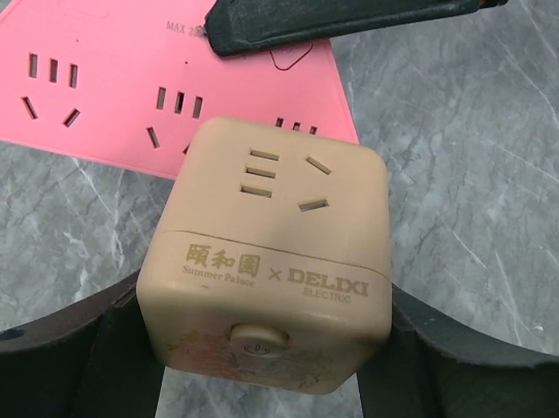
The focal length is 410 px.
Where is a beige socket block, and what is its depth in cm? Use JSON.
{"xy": [264, 285], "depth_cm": 8.9}
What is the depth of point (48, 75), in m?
0.13
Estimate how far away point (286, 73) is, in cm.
13.7
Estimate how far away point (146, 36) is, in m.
0.13
